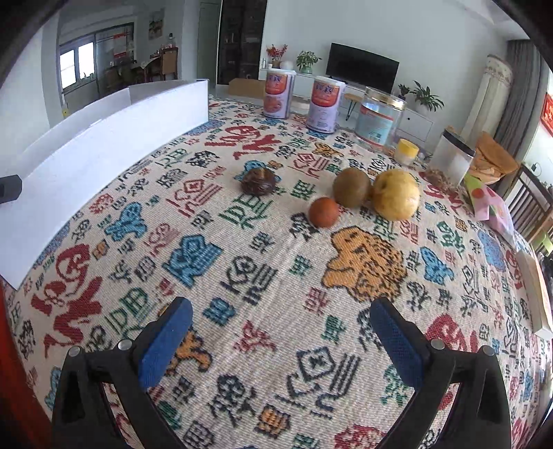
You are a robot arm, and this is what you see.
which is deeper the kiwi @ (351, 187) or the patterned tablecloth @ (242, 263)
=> The kiwi is further away.
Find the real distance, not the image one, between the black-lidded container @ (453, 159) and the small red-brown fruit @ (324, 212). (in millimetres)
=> Looks like 335 mm.
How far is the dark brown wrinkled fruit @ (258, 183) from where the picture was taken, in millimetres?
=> Maybe 231 mm.
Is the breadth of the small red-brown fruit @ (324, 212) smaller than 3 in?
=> Yep.
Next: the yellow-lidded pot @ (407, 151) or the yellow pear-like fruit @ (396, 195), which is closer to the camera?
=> The yellow pear-like fruit.
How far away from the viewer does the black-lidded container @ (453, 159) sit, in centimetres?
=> Around 29.3 cm.
